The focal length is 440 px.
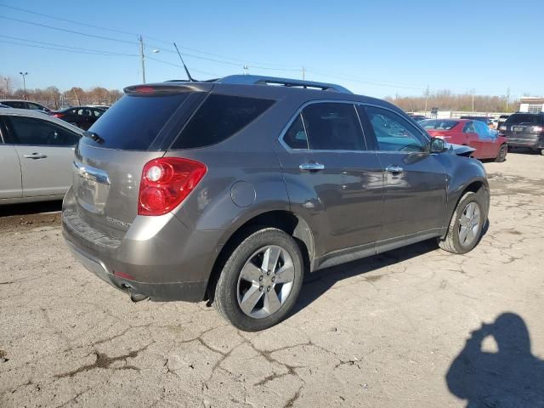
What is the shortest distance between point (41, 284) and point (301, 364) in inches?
98.5

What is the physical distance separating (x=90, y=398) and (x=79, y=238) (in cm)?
113

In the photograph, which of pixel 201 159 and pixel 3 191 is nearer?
pixel 201 159

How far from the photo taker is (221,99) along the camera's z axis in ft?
10.2

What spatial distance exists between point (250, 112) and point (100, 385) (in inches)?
79.7

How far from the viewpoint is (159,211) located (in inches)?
106

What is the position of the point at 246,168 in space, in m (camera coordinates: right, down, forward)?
(-0.17, -0.24, 2.98)

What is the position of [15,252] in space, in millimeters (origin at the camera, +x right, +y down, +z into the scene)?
(-2765, 518, 4742)

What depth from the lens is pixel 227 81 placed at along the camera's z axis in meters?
3.32

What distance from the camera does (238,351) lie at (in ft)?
9.83

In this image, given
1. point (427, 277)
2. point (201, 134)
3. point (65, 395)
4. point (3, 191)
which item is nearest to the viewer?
point (65, 395)

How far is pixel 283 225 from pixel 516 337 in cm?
195

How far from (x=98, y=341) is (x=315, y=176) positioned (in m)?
1.96

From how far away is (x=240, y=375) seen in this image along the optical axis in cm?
274

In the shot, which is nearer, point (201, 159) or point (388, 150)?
point (201, 159)

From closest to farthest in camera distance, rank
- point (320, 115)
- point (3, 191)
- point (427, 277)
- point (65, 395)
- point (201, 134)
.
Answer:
point (65, 395) < point (201, 134) < point (320, 115) < point (427, 277) < point (3, 191)

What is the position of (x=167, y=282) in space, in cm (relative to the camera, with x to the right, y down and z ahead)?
(-66, 50, 280)

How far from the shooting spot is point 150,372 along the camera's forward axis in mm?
2725

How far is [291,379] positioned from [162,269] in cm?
105

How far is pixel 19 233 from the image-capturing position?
5.45 m

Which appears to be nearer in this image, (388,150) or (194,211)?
(194,211)

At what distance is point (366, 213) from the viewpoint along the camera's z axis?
12.5 feet

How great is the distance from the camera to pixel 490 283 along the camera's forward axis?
4.36 metres
